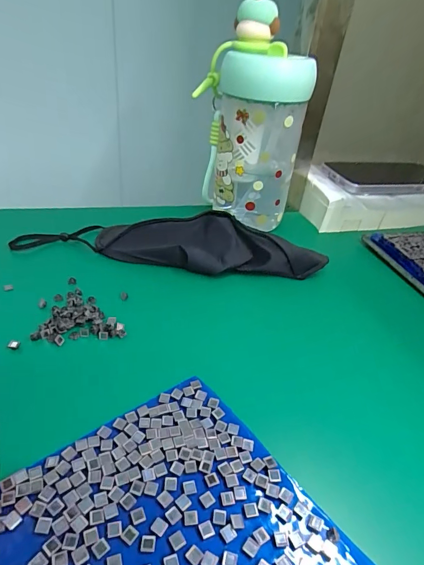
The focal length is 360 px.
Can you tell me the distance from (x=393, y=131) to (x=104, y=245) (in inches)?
14.97

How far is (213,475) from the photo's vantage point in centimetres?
17.7

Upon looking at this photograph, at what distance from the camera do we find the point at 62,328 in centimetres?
24.9

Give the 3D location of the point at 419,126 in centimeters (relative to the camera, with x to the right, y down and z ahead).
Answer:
(25.9, -19.3, 47.1)

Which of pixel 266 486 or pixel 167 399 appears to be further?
pixel 167 399

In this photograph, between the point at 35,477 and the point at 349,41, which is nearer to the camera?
the point at 35,477

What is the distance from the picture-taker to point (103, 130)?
1.959 ft

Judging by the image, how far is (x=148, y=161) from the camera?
681mm

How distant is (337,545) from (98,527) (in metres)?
0.109

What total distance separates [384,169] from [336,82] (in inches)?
5.97

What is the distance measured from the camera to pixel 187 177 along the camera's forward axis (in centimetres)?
74.8

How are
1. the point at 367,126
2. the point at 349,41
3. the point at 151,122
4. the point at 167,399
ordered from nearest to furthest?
the point at 167,399
the point at 349,41
the point at 367,126
the point at 151,122

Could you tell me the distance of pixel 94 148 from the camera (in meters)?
0.637

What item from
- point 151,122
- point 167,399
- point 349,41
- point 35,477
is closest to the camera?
point 35,477

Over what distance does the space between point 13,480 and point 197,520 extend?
0.296ft

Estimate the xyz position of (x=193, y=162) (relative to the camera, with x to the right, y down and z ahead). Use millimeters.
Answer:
(-37, -226, 700)

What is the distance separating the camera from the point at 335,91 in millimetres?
387

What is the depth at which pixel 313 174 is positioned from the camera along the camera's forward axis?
43.8 centimetres

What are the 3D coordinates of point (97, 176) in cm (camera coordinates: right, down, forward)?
(-22.3, -20.4, 71.0)

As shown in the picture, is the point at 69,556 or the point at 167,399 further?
the point at 167,399

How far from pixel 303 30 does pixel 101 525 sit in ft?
1.366

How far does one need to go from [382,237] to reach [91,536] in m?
0.381

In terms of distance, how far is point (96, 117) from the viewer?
21.90 inches
